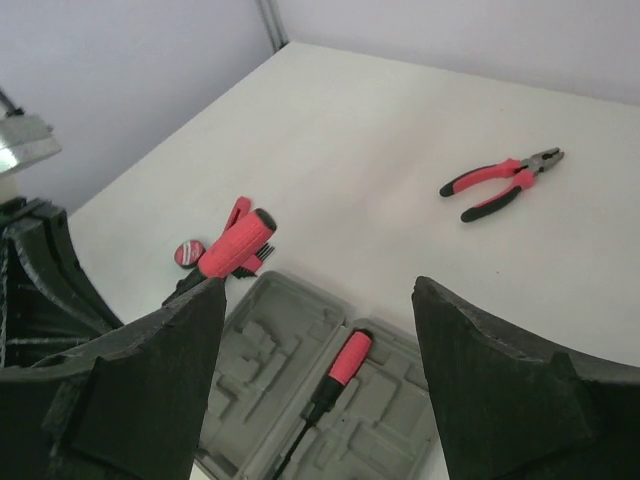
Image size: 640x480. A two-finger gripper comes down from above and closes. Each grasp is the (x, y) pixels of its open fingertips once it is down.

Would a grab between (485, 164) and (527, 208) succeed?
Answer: Yes

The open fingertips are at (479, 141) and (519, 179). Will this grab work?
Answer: No

